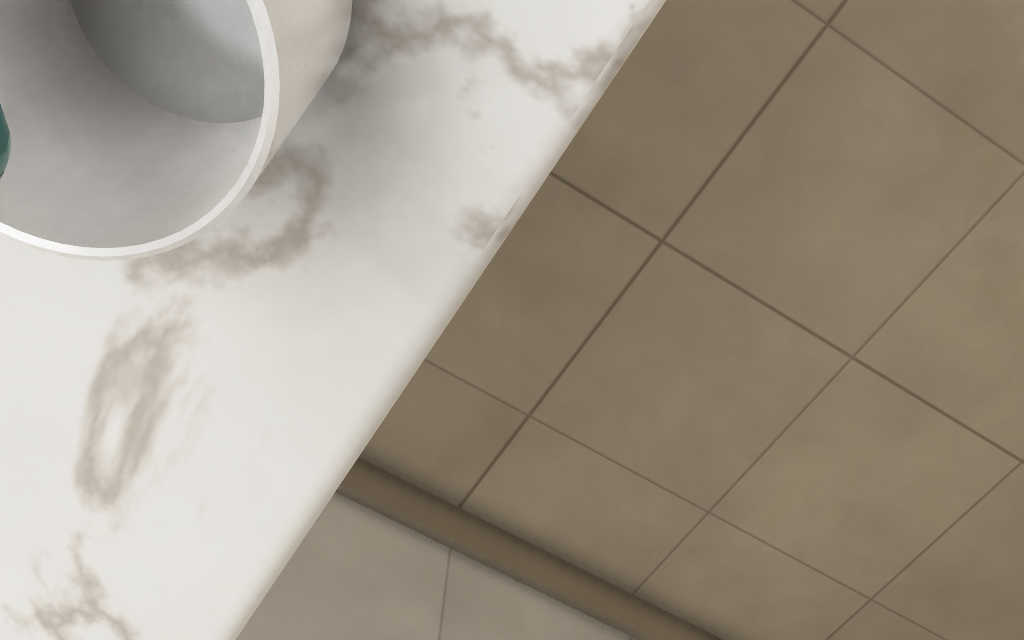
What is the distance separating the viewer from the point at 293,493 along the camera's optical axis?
0.29 m

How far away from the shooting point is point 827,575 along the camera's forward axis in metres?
1.37

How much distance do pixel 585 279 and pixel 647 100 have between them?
0.23 metres

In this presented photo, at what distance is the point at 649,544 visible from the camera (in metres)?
1.35

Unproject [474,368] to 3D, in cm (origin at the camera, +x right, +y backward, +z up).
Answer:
(-4.9, -122.3, -6.3)

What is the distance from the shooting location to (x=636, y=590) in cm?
139.6

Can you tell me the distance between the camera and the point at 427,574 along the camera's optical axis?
3.971 feet

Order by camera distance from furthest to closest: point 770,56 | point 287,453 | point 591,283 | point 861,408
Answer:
point 861,408 → point 591,283 → point 770,56 → point 287,453

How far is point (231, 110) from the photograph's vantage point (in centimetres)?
22.5

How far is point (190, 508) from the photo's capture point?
29.4cm

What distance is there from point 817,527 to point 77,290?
4.081 feet

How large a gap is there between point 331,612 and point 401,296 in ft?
2.96

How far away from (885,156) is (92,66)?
40.02 inches

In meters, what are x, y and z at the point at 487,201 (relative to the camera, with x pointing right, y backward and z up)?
(-0.006, -0.244, 0.031)

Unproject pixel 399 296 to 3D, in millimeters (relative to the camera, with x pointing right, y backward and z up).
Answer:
(-31, -258, 6)

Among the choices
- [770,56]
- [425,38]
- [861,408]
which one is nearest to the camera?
[425,38]

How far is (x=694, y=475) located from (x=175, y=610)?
105.2 cm

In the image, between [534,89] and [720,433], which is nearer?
[534,89]

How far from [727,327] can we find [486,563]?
458mm

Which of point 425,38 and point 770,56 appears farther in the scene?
point 770,56

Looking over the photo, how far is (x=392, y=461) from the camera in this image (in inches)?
51.03

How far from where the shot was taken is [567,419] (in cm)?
125.7

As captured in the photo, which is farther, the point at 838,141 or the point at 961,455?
the point at 961,455
